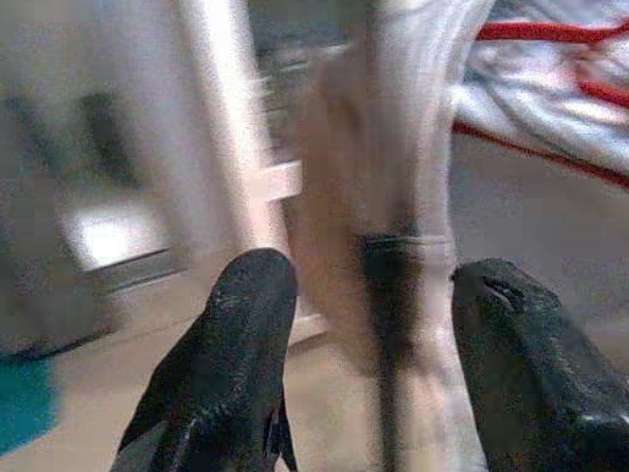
<question>Is the spot at column 210, row 88 out past 40cm from the camera? True or false?</question>
<answer>true</answer>
<question>Does the spot at column 264, row 224 fall at a range of less than 50cm from the camera? True or false?</question>
<answer>false</answer>
<question>How far is the spot at column 31, row 210 located from the spot at column 274, row 204? (Unit: cm) Roughly is fine.</question>
<answer>47</answer>
<question>If I drew a straight line from the spot at column 235, row 193 to the spot at column 210, row 88, how long would it be? (Unit: cm) Roughly is fine.</question>
<answer>19</answer>
